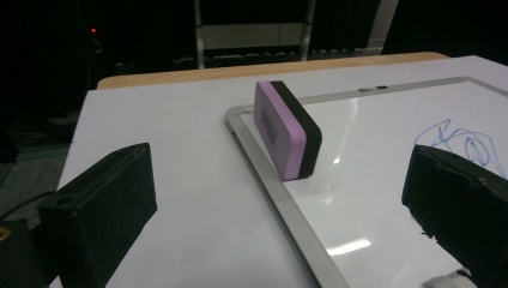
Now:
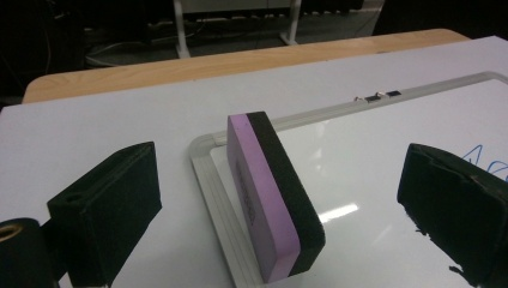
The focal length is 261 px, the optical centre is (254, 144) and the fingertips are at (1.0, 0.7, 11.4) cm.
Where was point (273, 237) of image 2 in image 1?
[290, 133]
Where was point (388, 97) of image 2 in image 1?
[377, 89]
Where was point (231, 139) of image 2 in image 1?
[258, 96]
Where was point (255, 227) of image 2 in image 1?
[276, 144]
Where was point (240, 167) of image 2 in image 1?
[265, 112]
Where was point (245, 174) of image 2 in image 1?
[269, 114]
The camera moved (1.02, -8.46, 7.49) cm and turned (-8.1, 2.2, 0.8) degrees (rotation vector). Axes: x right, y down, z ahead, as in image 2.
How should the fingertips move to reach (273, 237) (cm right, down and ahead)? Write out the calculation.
Match in image 1: (290, 133)
Lens distortion: small
Without the rotation = (290, 133) rotated by (8.1, -2.2, -0.8) degrees = (280, 95)
Disparity in y = 95 - 237 = -142 px
Pixels from centre = 95 - 144 = -49 px
Depth = (focal length * move down - pixels from centre * move ahead) / disparity = (261 * (-8.46) - (-49) * 7.49) / (-142) = (-2208.06 - (-367.01)) / (-142) = -1841.05 / (-142) = 13.0 cm
Right of the camera = (x - centre x) * depth / focal length = (273 - 254) * 13.0 / 261 = 0.9 cm
Down from the camera = (y - centre y) * depth / focal length = (237 - 144) * 13.0 / 261 = 4.6 cm
Offset = (right, down, depth) - fingertips = (0.9, 4.6, 13.0) - (1.0, 0.7, 11.4) = (-0.1, 3.9, 1.6) cm
If I closed now, would that point be between the fingertips? no
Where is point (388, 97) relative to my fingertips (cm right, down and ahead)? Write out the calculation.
Match in image 1: (377, 89)
Lens distortion: small
Without the rotation = (377, 89) rotated by (8.1, -2.2, -0.8) degrees = (369, 49)
Disparity in y = 49 - 97 = -48 px
Pixels from centre = 49 - 144 = -95 px
Depth = (focal length * move down - pixels from centre * move ahead) / disparity = (261 * (-8.46) - (-95) * 7.49) / (-48) = (-2208.06 - (-711.55)) / (-48) = -1496.51 / (-48) = 31.2 cm
Right of the camera: about 16.2 cm
Down from the camera: about -5.6 cm
Offset = (right, down, depth) - fingertips = (16.2, -5.6, 31.2) - (1.0, 0.7, 11.4) = (15.2, -6.3, 19.8) cm
If I closed now, would that point be between the fingertips? no
